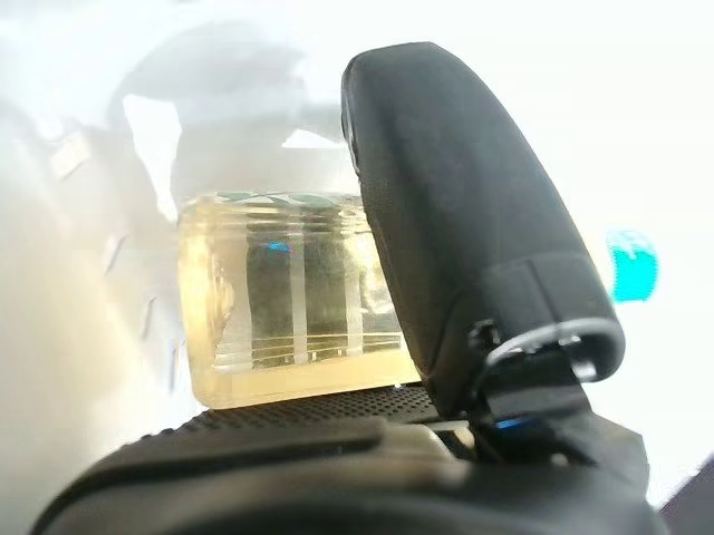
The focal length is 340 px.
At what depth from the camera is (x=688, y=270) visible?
0.765 feet

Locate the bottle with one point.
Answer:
[290,294]

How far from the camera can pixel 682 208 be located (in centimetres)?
22.3

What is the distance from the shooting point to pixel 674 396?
26.6cm

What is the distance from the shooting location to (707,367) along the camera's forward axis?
0.801ft
